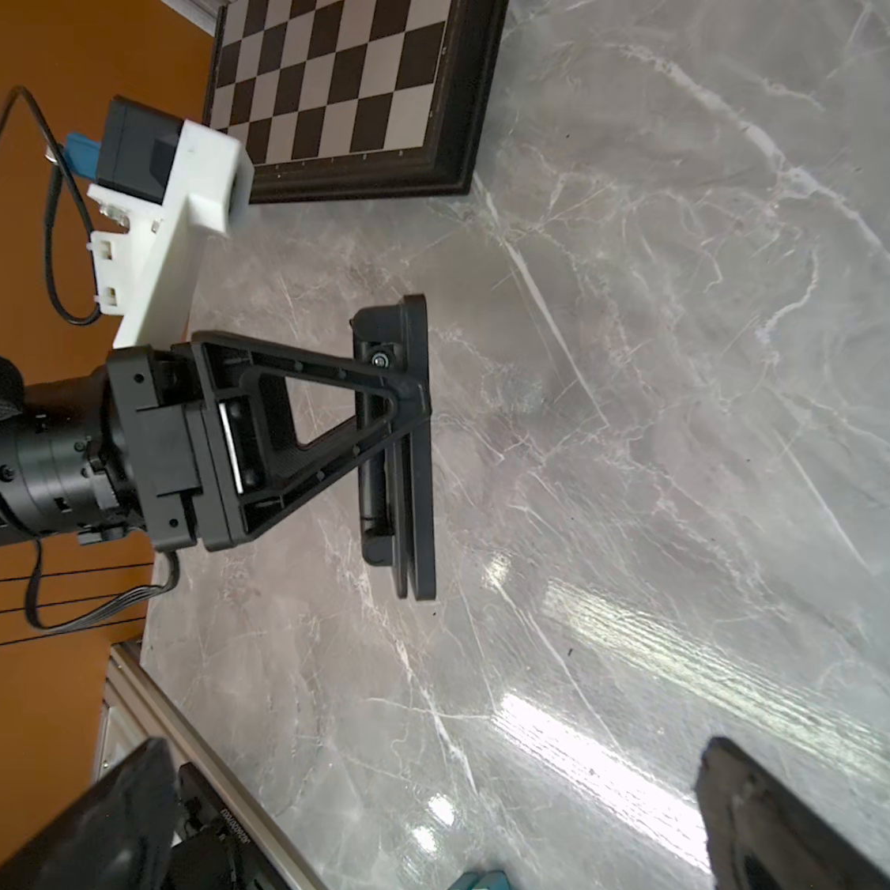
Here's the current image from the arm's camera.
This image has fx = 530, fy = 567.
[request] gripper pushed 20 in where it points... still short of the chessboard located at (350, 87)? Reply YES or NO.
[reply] NO.
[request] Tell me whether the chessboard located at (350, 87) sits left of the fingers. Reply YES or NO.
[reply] YES.
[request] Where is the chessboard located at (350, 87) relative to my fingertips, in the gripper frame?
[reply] 2.6 in left, 5.6 in up, 15.5 in forward.
